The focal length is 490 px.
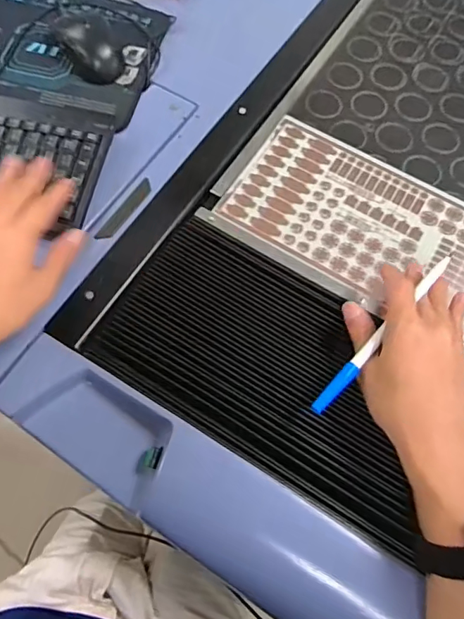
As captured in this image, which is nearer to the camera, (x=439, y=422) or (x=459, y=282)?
(x=439, y=422)

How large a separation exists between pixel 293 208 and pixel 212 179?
91 millimetres

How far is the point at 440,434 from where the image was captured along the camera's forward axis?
0.343 m

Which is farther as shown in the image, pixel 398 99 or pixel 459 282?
pixel 398 99

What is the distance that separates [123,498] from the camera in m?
0.425

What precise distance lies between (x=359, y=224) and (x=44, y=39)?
429mm

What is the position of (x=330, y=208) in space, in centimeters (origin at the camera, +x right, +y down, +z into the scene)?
(10.1, -10.4, 51.8)

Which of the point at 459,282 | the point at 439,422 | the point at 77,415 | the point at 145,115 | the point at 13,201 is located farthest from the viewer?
the point at 145,115

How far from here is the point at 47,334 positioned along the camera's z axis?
1.421ft

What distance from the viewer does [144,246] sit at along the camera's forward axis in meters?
0.485

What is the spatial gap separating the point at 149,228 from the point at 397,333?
0.258 meters

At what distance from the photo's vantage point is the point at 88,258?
0.468 m

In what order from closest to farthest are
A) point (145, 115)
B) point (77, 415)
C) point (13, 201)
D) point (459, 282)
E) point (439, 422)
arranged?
1. point (439, 422)
2. point (13, 201)
3. point (77, 415)
4. point (459, 282)
5. point (145, 115)

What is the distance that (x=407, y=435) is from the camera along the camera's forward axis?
35.5 cm

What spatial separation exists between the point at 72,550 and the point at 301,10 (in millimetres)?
722

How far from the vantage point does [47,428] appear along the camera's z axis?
426mm

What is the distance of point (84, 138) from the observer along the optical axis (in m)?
0.497

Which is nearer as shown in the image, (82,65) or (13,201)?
(13,201)

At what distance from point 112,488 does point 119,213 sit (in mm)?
265

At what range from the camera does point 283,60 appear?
23.83 inches

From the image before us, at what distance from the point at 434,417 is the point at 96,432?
0.278 m

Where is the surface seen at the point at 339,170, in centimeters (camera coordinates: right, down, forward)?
(11.5, -14.9, 54.1)

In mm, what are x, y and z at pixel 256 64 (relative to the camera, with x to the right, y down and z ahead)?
(28, -292, 600)
